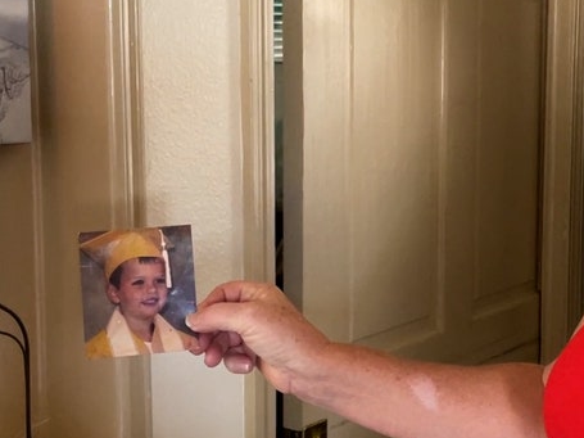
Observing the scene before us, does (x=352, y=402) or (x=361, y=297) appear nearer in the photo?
(x=352, y=402)

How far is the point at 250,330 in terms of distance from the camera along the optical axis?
121 cm

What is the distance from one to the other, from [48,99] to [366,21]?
55 centimetres

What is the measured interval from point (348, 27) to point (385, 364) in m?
0.67

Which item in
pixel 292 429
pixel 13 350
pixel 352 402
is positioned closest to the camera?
pixel 352 402

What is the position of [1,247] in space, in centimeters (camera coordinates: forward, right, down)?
(148, -35, 3)

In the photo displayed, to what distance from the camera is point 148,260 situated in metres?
1.20

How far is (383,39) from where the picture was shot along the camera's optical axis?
1840 millimetres

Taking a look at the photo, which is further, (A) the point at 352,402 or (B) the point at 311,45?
(B) the point at 311,45

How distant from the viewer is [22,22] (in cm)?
139

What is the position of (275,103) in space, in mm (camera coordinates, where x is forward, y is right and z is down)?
(1763, -24, -174)

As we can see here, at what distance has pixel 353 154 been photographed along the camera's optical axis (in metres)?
1.81

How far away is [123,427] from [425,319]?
694 mm

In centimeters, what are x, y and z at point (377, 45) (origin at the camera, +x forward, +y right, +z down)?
(183, 14, -28)

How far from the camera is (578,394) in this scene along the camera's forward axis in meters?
1.05

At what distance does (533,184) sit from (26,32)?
1.19 metres

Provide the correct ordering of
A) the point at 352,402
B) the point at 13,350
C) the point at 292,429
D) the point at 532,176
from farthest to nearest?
the point at 532,176 > the point at 292,429 > the point at 13,350 > the point at 352,402

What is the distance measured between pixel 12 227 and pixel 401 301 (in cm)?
70

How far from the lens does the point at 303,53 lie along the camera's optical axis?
1695mm

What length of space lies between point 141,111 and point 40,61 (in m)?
0.15

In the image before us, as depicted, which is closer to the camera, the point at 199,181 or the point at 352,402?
the point at 352,402

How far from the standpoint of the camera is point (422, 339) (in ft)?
6.53

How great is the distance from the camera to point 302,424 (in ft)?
5.80
